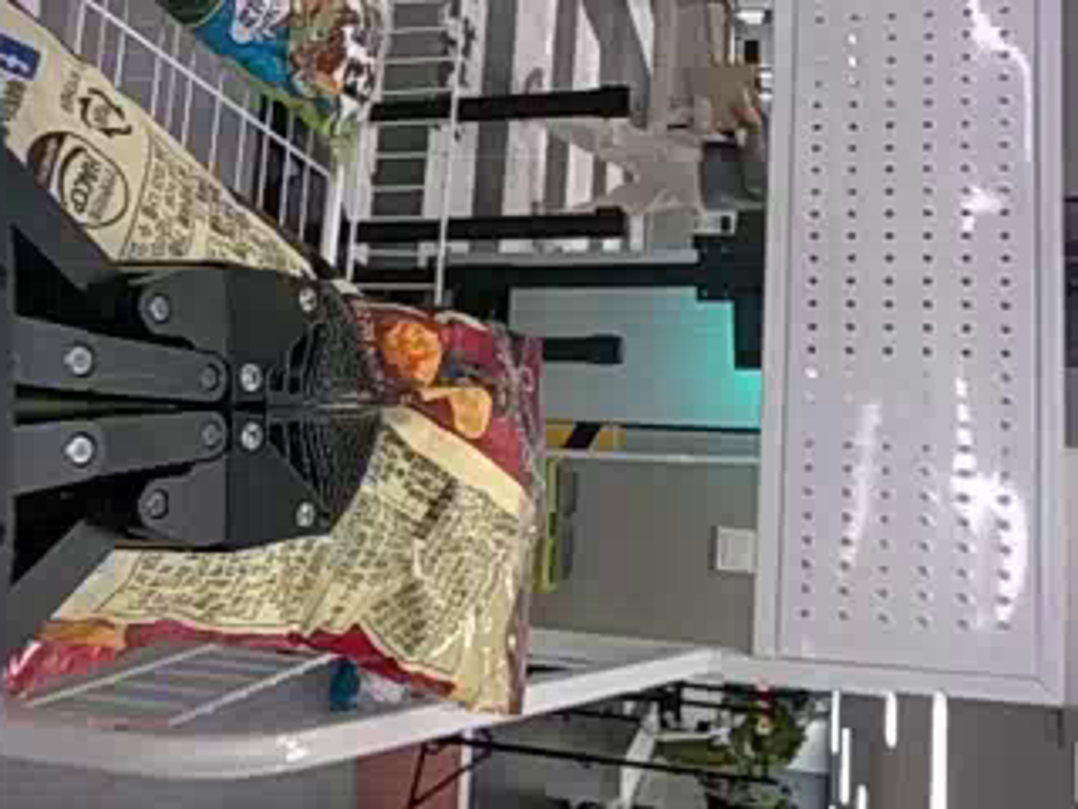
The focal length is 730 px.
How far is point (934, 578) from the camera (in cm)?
48.2
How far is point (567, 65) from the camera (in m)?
4.283
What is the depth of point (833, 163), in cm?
53.7
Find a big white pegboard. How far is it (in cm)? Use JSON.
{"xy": [911, 338], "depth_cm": 50.7}
